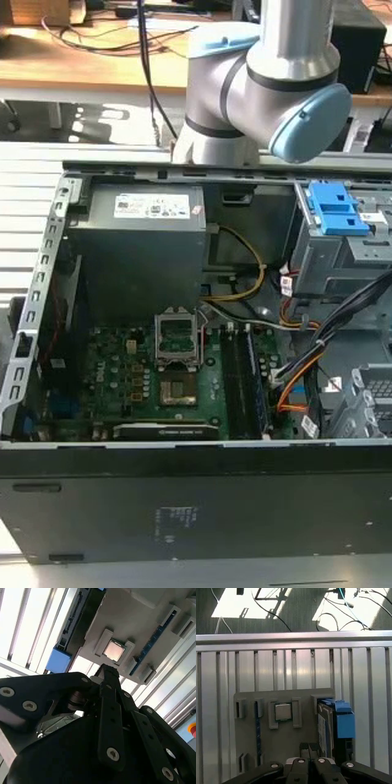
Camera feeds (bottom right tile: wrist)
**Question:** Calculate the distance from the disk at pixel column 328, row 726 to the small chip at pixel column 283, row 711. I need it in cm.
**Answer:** 13.7 cm

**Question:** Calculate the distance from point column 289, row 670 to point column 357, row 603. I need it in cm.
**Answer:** 114.5 cm

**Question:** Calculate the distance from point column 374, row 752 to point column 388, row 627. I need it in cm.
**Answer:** 117.3 cm

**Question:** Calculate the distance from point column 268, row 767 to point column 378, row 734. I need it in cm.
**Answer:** 30.7 cm

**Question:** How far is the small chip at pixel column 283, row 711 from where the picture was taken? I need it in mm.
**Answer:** 321 mm

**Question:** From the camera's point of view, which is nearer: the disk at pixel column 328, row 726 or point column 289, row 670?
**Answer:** The disk at pixel column 328, row 726

